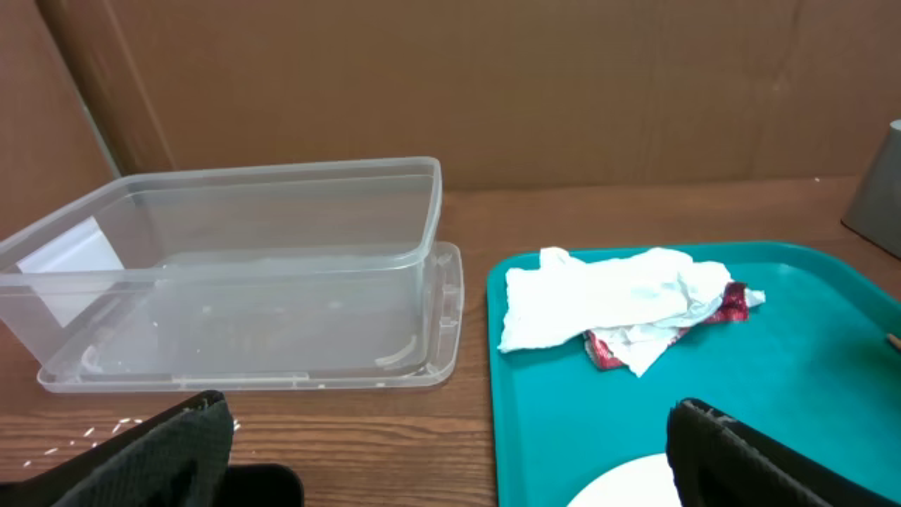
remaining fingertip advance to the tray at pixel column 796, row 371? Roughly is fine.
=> About 17 cm, forward only.
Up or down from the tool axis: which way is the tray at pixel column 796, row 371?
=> It's down.
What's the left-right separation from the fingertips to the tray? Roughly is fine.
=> I'd say 23 cm right.
